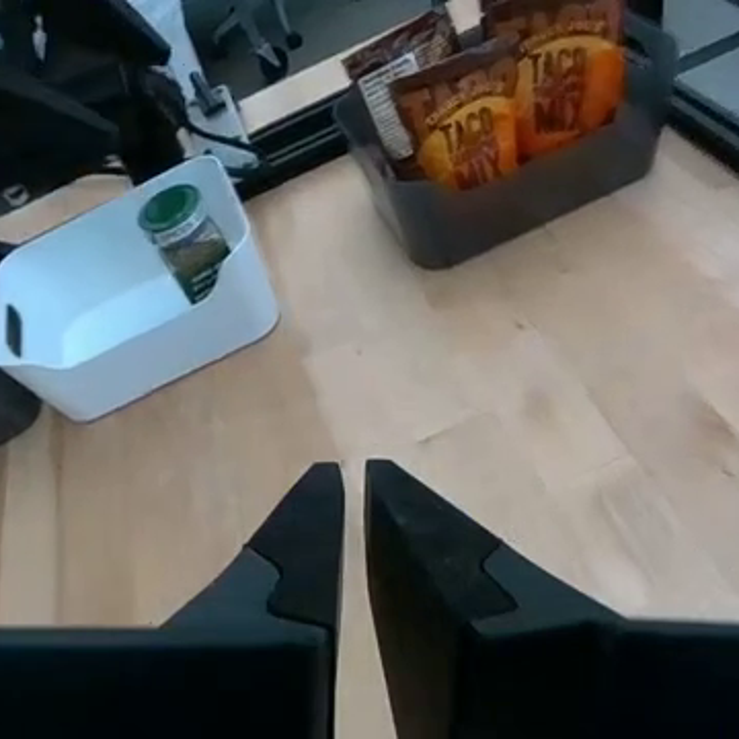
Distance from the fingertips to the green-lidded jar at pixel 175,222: 0.38 meters.
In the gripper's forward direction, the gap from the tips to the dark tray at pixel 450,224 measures 0.34 meters.
